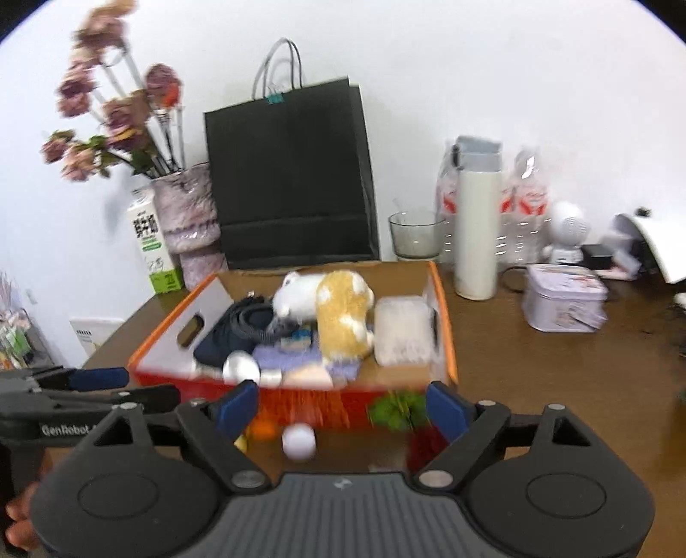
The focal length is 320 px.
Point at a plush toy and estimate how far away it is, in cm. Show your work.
Position in the image: (344, 295)
Edge pixels: (344, 270), (344, 361)
Size in the image = 361 - 270 = 91 px
Real size: about 9.5 cm
Depth = focal length * real size / size in the image = 320 * 9.5 / 91 = 33.4 cm
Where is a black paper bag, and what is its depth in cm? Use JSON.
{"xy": [289, 157], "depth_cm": 40.9}
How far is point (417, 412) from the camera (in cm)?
23.8
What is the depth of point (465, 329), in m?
0.379
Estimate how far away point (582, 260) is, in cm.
44.2
